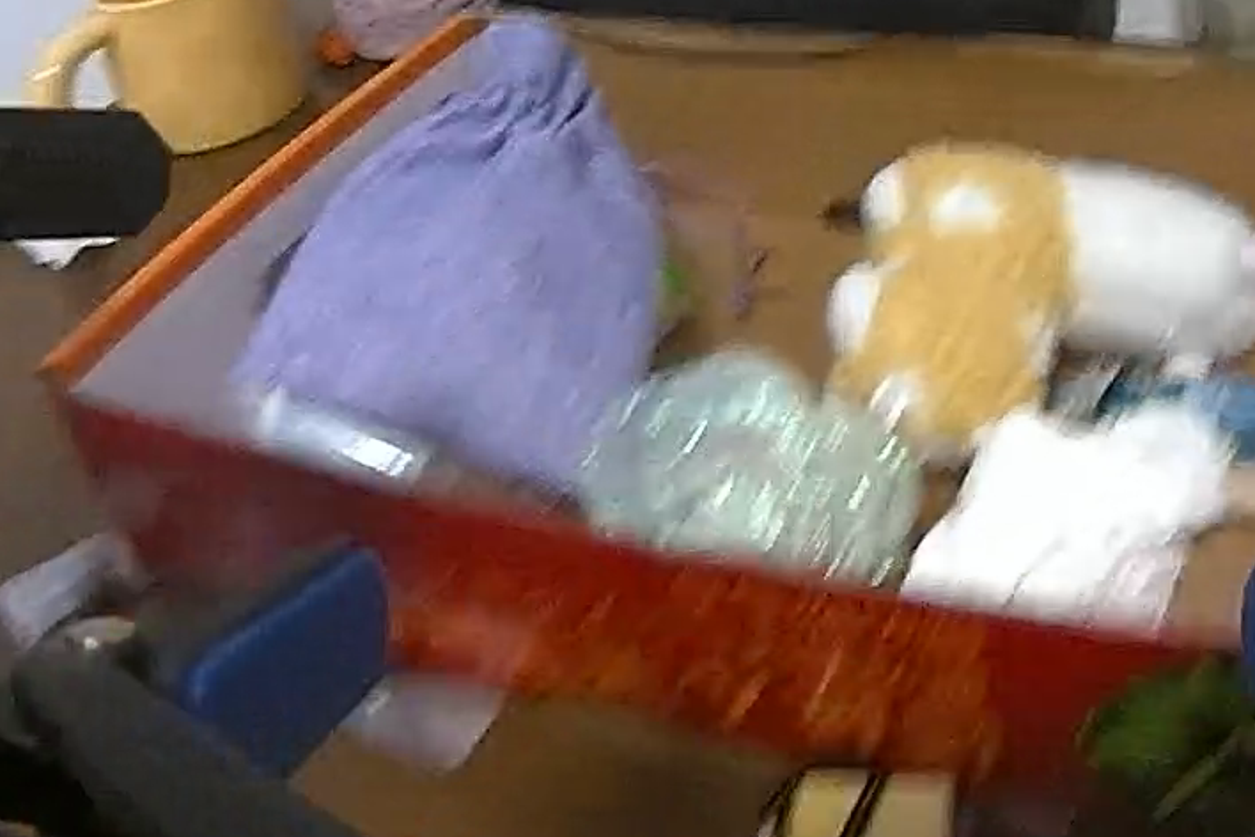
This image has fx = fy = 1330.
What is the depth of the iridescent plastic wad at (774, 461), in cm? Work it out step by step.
Physical size: about 7.1 cm
Edge pixels: (608, 432), (924, 488)
Size in pixels = sqrt((924 - 608)^2 + (488 - 432)^2) = 321 px
Distance from the camera = focal length * physical size / size in pixels = 1330 * 7.1 / 321 = 29.4 cm
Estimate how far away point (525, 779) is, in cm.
27.3
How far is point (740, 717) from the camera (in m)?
0.264
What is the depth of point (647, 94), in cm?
46.3
